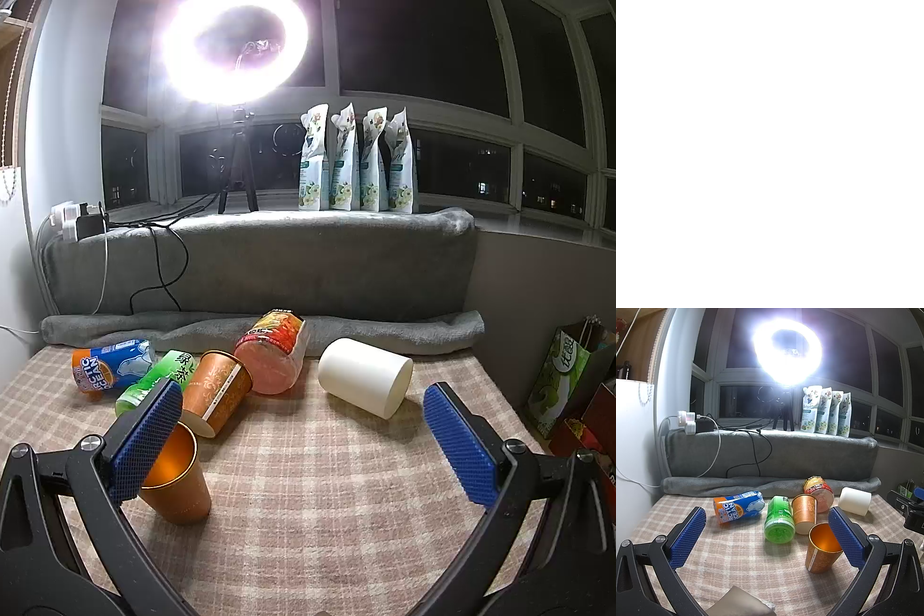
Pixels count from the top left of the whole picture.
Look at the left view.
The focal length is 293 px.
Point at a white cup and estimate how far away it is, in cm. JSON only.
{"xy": [364, 377], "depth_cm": 29.5}
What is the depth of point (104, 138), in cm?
69.4
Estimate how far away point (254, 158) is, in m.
1.09
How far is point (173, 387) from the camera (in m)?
0.10
